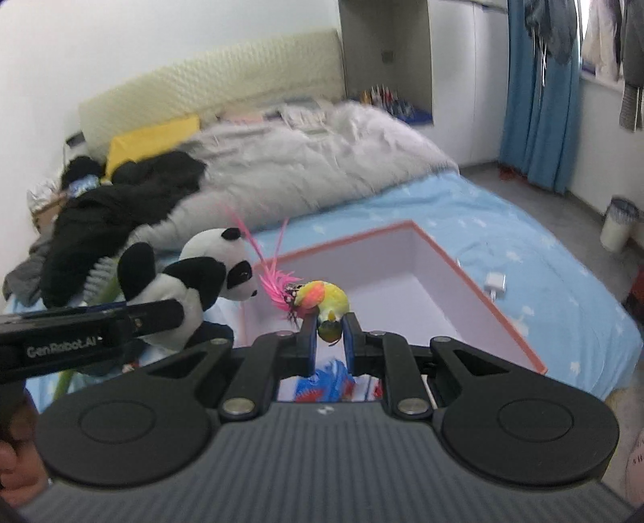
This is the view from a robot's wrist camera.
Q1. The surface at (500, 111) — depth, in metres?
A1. Approximately 1.803 m.

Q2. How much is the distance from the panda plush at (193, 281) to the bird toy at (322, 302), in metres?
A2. My estimate is 0.098 m.

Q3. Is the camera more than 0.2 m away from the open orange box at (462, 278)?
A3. Yes.

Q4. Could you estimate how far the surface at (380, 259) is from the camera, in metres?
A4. Around 0.530 m.

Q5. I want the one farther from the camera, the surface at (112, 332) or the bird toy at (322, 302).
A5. The more distant is the bird toy at (322, 302).

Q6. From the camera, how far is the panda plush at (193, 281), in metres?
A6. About 0.191 m from the camera.

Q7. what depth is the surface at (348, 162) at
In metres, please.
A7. The surface at (348, 162) sits about 0.881 m away.

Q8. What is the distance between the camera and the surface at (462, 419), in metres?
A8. Depth: 0.049 m.

